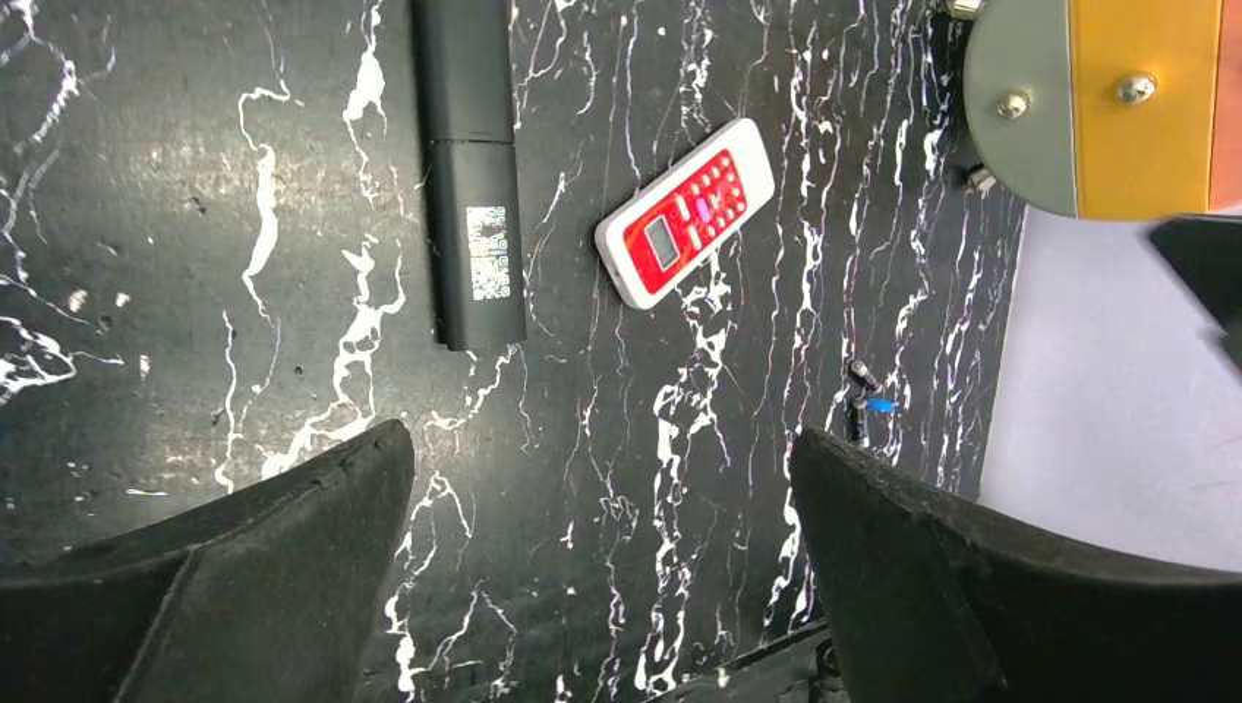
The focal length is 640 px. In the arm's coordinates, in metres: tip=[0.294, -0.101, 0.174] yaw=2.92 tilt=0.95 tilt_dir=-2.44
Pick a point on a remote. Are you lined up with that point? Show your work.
Remote: at (665, 230)
Spot straight below the gripper: (365, 349)
Offset right in the image: about 0.157 m
Offset up in the image: about 0.052 m
Image right, in the arm's axes = (cos(yaw), sin(yaw)) = (cos(2.92), sin(2.92)) = (-0.976, 0.220)
Image up, in the arm's axes = (-sin(yaw), cos(yaw)) = (-0.220, -0.976)
Move = offset right * image right + offset up * image up = 0.157 * (-0.976, 0.220) + 0.052 * (-0.220, -0.976) = (-0.165, -0.016) m
Target = tip + move = (0.294, -0.101) + (-0.165, -0.016) = (0.129, -0.117) m
Distance to move = sqrt((-0.165)^2 + (-0.016)^2) = 0.166 m
Lined up (within 0.02 m)? 0.166 >= 0.02, so no
